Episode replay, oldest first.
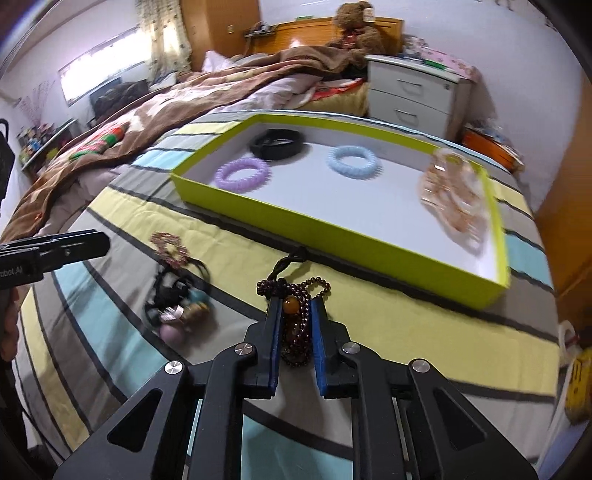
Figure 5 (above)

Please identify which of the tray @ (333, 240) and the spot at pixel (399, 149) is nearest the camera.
the tray @ (333, 240)
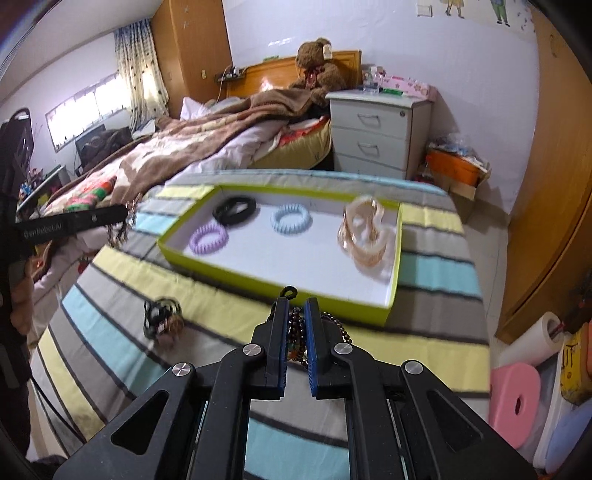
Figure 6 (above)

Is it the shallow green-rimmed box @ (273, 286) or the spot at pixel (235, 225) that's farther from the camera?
the spot at pixel (235, 225)
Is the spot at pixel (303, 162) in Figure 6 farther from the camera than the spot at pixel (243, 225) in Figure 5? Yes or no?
yes
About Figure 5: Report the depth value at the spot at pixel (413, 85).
approx. 61.6 cm
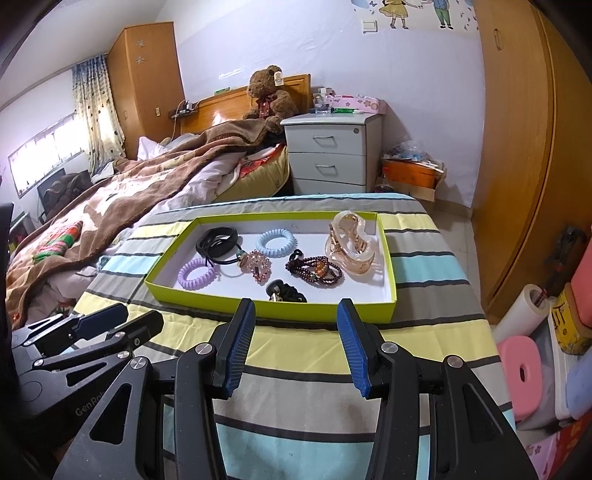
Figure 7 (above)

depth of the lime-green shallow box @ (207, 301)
approx. 21.5 cm
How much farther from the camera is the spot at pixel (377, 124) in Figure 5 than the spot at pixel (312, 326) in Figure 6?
19.7 cm
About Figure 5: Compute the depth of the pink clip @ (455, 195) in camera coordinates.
approx. 13.3 cm
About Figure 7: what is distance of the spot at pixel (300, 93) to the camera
approx. 116.2 cm
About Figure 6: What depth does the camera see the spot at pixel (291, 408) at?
approx. 14.1 cm
